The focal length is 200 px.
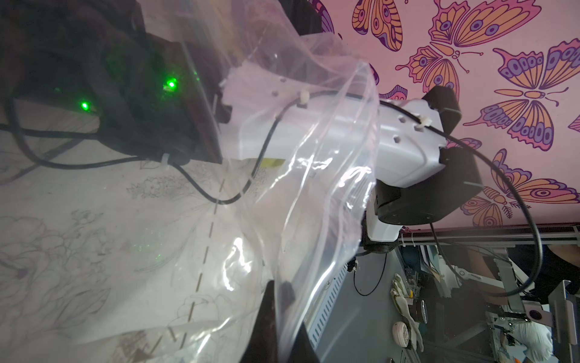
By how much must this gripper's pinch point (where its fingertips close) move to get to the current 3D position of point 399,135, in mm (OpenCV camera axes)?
(97, -82, 69)

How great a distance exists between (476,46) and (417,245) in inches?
25.23

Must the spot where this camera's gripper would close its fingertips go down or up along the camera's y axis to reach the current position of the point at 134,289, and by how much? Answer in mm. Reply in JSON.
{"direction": "down", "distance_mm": 71}

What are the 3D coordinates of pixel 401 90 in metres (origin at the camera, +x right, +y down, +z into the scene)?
(0.361, -0.242, 0.604)

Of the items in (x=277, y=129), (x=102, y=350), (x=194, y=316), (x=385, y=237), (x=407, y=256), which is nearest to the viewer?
(x=277, y=129)

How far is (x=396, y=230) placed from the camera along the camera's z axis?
14.51 inches

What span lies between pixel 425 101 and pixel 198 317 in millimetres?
355

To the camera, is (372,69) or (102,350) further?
(372,69)

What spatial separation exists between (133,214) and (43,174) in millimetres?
87

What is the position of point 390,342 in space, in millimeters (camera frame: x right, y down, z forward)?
(344, 479, 628)

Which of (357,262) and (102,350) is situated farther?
(357,262)

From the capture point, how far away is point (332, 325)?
462 millimetres

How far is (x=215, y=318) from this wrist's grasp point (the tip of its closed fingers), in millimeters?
257

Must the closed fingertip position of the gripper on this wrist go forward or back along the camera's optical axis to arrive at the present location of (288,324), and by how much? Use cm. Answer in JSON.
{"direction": "back", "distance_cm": 2.8}

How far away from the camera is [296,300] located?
0.079 m

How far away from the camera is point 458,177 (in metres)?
0.158

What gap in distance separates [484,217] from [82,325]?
91.4 centimetres

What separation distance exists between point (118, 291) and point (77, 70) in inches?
8.55

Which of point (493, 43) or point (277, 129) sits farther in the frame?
point (493, 43)

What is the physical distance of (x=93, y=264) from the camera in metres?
0.216

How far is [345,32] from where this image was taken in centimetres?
62.5

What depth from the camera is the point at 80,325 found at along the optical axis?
20.1 centimetres

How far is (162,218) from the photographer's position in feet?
0.888

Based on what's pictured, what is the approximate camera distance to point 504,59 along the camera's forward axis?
0.466 metres

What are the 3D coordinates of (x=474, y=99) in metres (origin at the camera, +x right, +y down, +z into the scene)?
(0.501, -0.189, 0.522)

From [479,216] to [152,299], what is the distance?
849mm

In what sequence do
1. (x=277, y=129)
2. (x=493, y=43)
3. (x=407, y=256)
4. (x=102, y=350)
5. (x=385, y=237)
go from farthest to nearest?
(x=407, y=256), (x=493, y=43), (x=385, y=237), (x=102, y=350), (x=277, y=129)
